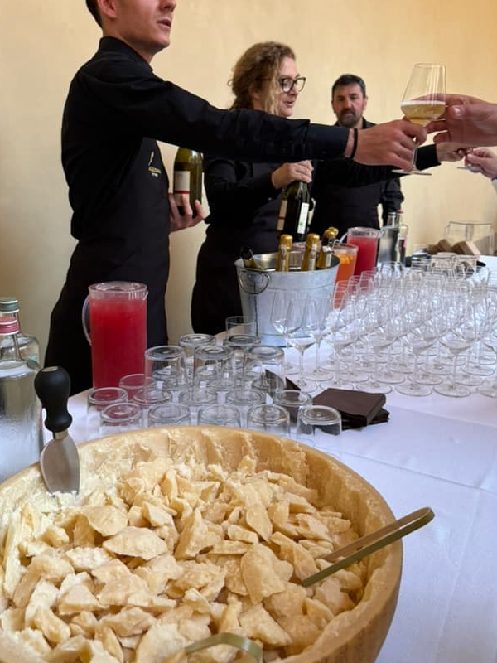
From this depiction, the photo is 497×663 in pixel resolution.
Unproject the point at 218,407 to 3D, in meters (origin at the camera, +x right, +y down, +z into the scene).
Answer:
(-0.05, 0.12, 0.95)

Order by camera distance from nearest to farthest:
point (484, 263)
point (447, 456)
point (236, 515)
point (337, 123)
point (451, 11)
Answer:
1. point (236, 515)
2. point (447, 456)
3. point (484, 263)
4. point (337, 123)
5. point (451, 11)

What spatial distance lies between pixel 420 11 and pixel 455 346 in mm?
4796

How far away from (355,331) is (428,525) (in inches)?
24.9

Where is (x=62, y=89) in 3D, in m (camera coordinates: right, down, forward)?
(-0.66, -0.86, 2.09)

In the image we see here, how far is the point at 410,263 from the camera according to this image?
8.35ft

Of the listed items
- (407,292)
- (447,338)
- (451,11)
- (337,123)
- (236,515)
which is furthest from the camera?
(451,11)

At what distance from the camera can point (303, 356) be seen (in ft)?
4.79

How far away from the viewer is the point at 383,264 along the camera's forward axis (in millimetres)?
2072

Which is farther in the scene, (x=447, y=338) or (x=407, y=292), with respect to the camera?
(x=407, y=292)

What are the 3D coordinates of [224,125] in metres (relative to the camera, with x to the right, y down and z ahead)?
(-0.06, -0.48, 1.39)

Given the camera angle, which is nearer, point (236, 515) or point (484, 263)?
point (236, 515)

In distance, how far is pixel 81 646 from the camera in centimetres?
49

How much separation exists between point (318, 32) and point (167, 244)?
2.53m

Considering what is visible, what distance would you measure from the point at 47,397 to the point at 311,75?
3.52 m

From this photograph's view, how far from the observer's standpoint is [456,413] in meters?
1.16

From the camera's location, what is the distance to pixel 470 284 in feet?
5.85

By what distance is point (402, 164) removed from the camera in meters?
1.50

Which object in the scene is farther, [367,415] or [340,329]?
[340,329]

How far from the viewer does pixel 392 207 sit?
343 centimetres

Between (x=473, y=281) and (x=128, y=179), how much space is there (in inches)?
42.4

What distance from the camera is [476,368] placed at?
1.40 metres

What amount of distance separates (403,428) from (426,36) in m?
5.21
